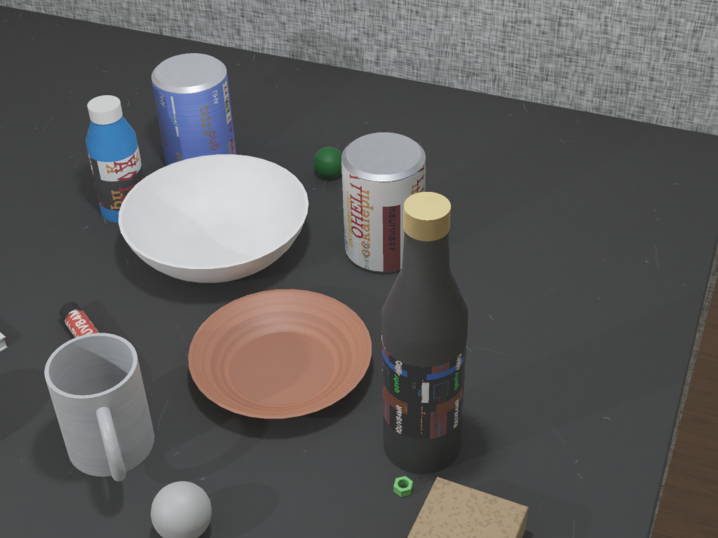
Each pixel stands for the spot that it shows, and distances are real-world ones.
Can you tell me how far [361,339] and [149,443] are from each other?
19.1 centimetres

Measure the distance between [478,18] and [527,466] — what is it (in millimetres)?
551

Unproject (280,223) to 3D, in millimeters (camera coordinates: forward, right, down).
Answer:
(1033, -74, -43)

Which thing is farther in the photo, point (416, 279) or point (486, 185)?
point (486, 185)

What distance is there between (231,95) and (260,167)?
0.218 meters

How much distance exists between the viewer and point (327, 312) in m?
0.934

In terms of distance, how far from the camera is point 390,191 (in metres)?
0.935

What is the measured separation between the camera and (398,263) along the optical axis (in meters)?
0.990

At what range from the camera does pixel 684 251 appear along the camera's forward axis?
1013 millimetres

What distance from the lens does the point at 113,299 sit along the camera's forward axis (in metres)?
0.980

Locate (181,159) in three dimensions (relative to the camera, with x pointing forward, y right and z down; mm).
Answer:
(1098, -179, -111)

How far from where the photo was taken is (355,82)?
1258 mm

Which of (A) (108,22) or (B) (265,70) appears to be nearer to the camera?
(B) (265,70)

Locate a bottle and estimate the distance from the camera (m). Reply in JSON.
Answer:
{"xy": [112, 154], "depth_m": 1.014}

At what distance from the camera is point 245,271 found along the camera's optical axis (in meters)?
0.948

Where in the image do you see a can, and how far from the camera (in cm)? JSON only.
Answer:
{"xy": [193, 107], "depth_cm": 105.6}

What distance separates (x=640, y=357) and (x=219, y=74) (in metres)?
0.482

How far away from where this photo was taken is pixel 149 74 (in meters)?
1.282

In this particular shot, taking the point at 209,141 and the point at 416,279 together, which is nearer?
the point at 416,279
